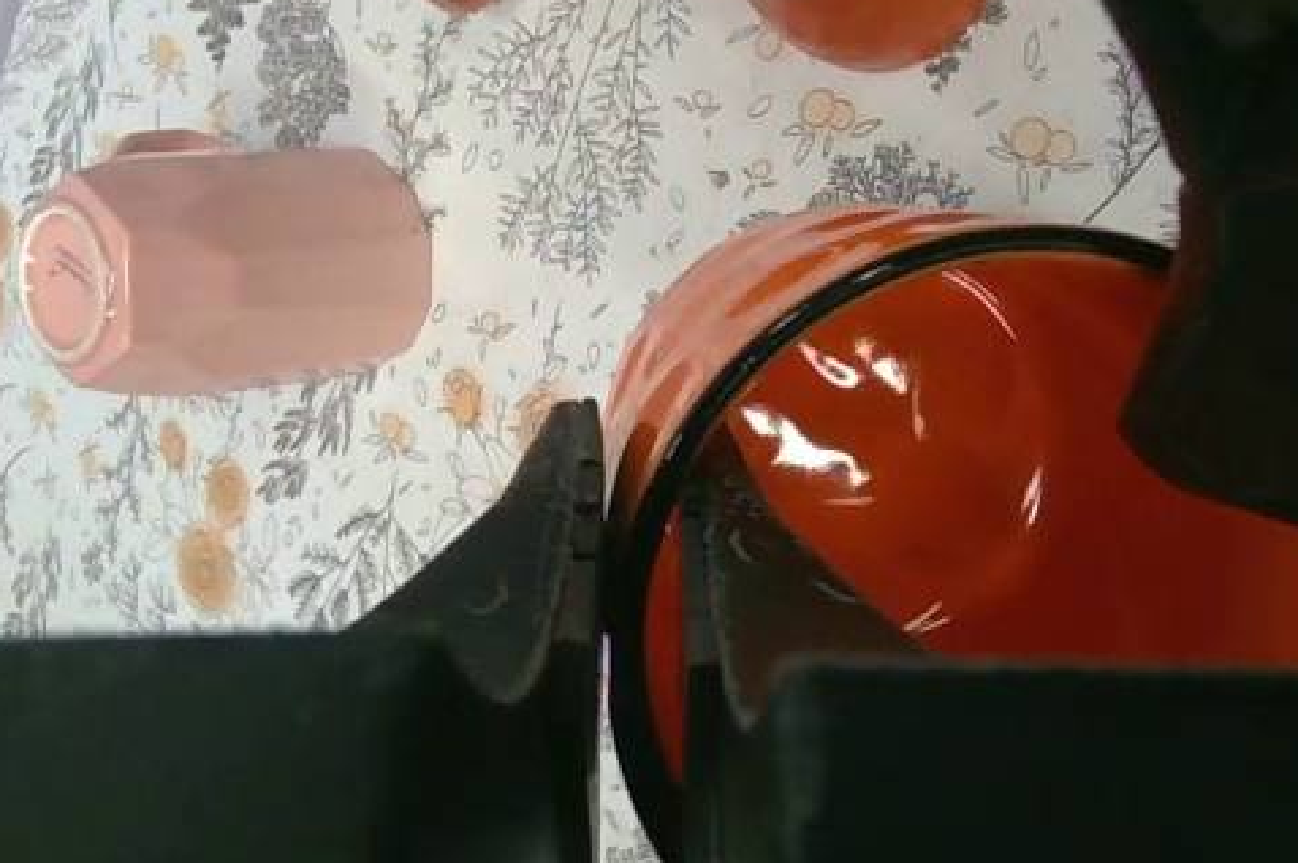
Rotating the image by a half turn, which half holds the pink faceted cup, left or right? right
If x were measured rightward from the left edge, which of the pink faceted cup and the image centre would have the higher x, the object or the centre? the centre
